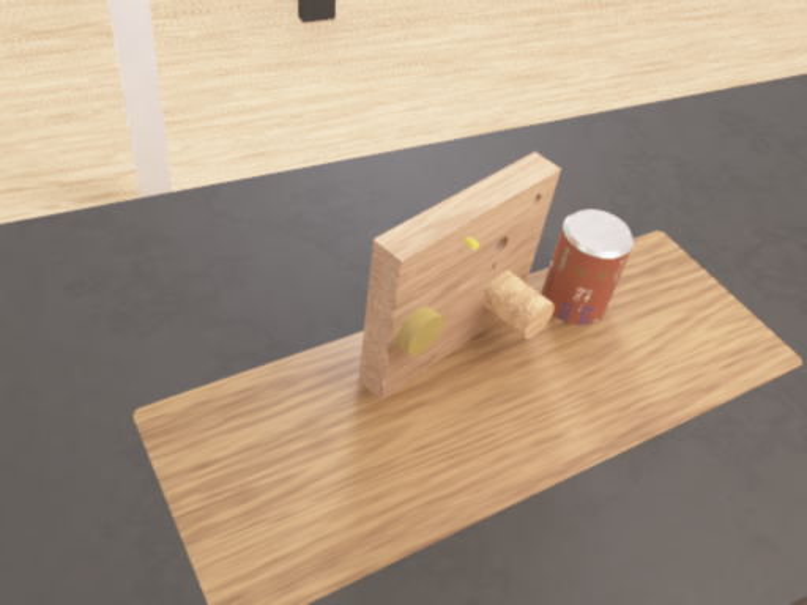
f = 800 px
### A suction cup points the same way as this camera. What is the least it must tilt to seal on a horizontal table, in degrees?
about 44°

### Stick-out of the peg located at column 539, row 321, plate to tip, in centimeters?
about 5.8 cm

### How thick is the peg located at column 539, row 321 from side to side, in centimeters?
about 4.4 cm

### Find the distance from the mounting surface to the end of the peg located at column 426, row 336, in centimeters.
about 1.6 cm

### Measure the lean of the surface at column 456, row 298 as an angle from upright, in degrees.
about 0°

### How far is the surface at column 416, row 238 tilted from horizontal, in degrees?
about 0°

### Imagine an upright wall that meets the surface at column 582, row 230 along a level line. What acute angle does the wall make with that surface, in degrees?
about 90°

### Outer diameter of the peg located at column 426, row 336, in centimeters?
about 4.5 cm

